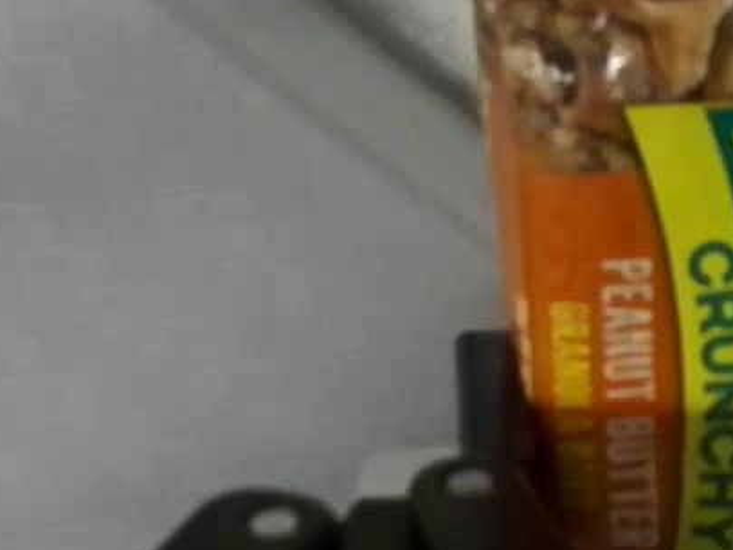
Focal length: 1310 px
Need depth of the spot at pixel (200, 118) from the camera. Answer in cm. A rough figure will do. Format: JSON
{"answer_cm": 21}
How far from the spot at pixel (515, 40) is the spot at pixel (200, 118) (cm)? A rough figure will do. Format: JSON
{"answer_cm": 9}
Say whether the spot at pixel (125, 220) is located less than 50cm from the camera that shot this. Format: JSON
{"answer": true}
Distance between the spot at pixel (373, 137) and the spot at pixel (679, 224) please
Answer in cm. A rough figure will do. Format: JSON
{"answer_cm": 8}
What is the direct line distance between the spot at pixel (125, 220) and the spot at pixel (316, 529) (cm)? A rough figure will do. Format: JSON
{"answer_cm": 11}
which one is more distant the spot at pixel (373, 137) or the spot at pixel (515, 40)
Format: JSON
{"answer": "spot at pixel (373, 137)"}
